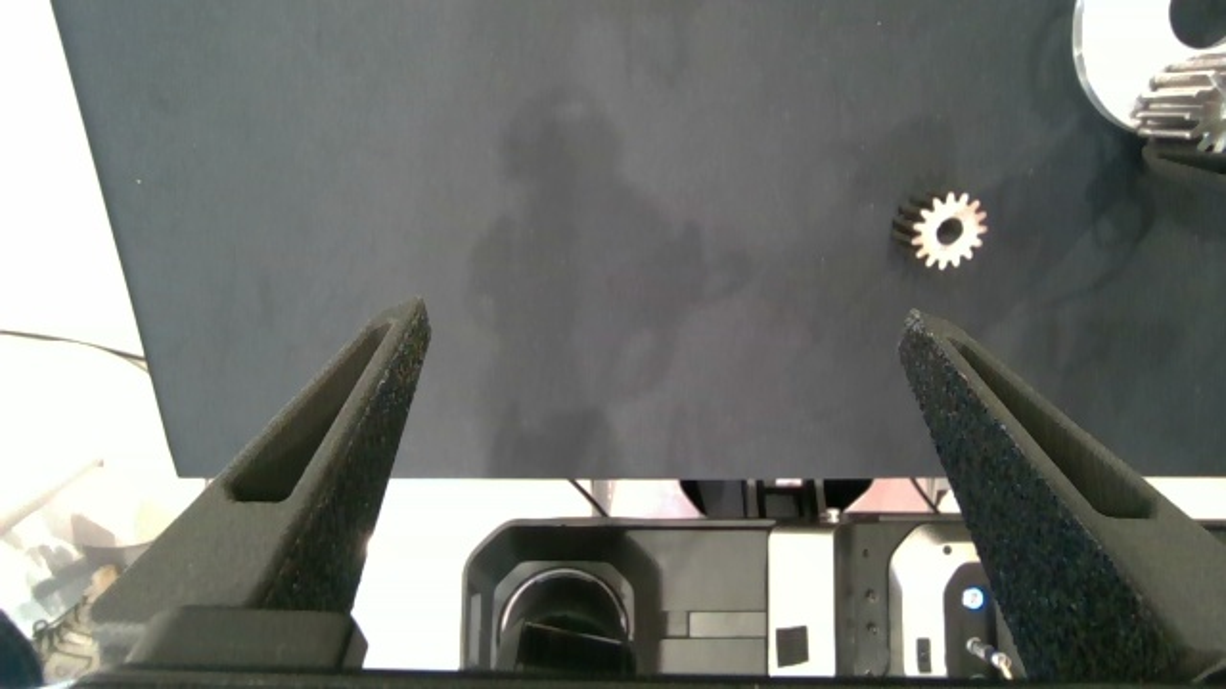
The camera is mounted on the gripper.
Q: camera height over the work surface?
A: 14.0 inches.
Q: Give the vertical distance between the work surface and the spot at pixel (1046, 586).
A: 11.5 inches.
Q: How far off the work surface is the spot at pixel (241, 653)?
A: 12.1 inches.
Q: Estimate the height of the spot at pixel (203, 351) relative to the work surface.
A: 0.0 inches.
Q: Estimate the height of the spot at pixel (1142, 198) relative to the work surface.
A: 0.0 inches.
